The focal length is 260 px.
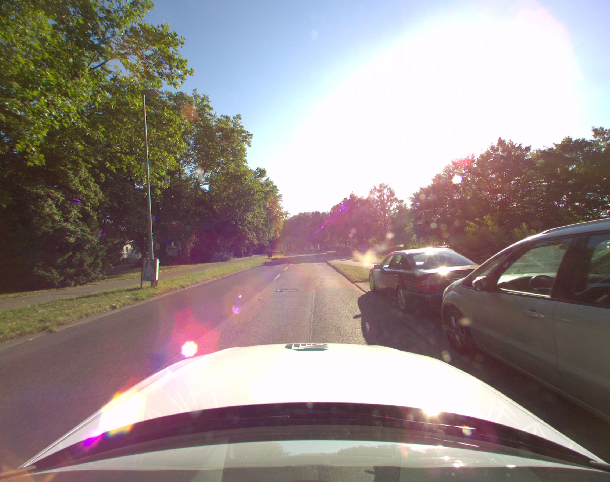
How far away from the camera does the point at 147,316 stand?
6.62 meters

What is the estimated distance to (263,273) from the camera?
17.8 m

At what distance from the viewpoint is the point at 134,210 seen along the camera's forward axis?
1962 centimetres

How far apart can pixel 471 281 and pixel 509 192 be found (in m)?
28.4

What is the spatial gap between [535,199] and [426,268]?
3230 cm

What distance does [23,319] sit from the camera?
6012mm

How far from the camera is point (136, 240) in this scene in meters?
22.9

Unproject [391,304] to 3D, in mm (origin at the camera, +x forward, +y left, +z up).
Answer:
(7045, -2323, -1684)

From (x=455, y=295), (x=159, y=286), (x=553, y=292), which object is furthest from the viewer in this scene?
(x=159, y=286)

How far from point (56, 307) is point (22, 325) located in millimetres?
2135

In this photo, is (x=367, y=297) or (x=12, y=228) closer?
(x=367, y=297)

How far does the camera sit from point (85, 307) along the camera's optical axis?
7.11 m

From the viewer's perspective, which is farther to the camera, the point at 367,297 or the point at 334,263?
the point at 334,263

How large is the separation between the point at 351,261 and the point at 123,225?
19.7m

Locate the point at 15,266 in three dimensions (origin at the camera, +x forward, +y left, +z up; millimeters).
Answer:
(11905, 13347, -1154)

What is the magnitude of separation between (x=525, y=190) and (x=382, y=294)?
25.4 metres

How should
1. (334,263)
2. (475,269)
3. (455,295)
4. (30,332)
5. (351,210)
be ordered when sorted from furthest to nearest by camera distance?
1. (351,210)
2. (334,263)
3. (30,332)
4. (455,295)
5. (475,269)

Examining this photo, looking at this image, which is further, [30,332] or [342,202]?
[342,202]

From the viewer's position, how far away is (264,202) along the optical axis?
33300mm

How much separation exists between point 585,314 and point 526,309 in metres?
0.58

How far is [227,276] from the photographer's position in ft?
58.0

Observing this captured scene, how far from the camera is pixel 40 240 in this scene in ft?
41.0

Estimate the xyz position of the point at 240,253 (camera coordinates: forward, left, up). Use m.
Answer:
(61.57, 15.27, -2.88)
